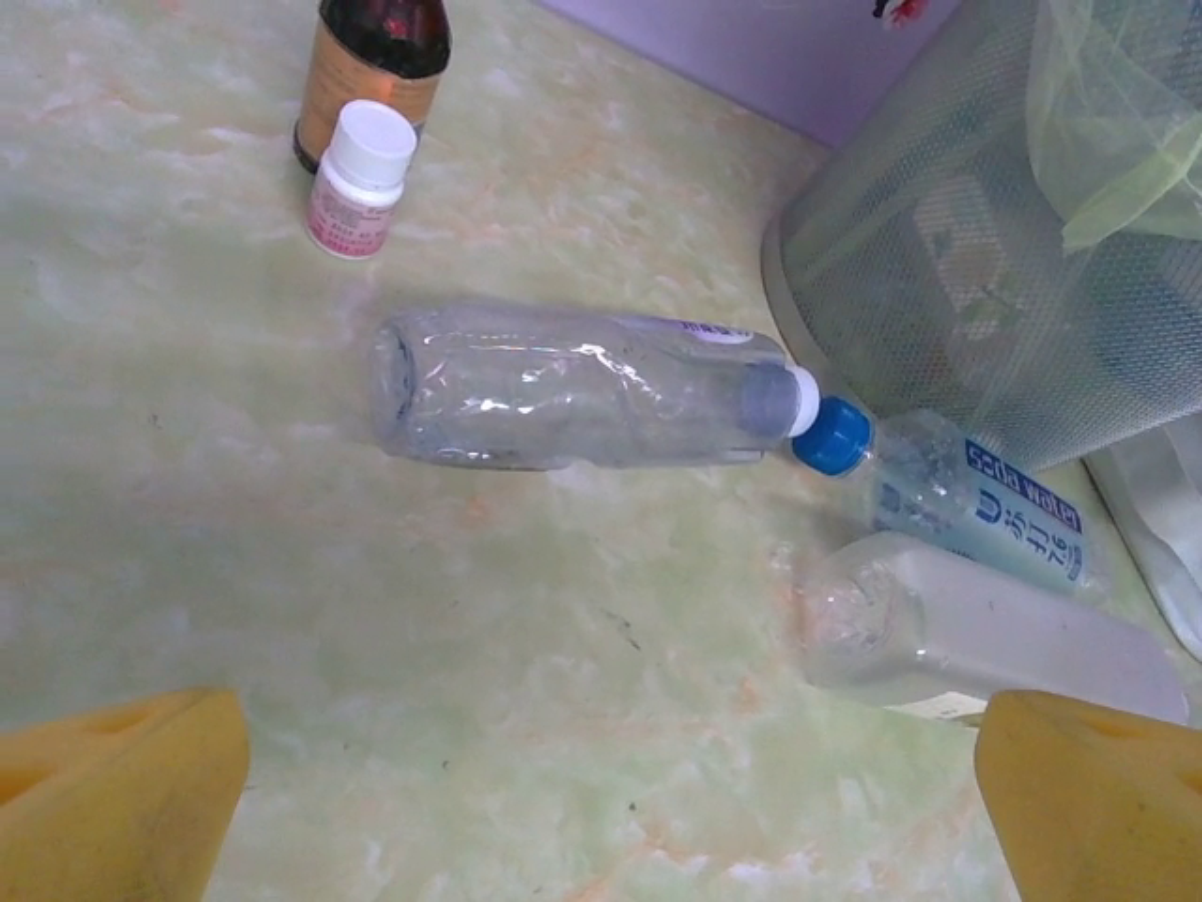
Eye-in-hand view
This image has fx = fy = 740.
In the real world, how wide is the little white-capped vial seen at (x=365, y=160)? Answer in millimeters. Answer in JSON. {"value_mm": 28}
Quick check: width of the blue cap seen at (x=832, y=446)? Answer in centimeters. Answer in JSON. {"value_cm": 2.4}
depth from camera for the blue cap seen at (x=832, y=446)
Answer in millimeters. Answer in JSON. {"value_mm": 312}
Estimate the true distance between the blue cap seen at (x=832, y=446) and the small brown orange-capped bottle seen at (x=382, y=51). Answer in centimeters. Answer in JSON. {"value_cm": 22.4}
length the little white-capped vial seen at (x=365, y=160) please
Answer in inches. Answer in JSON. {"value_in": 2.1}
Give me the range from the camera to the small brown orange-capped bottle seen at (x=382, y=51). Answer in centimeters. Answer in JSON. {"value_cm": 23.8}
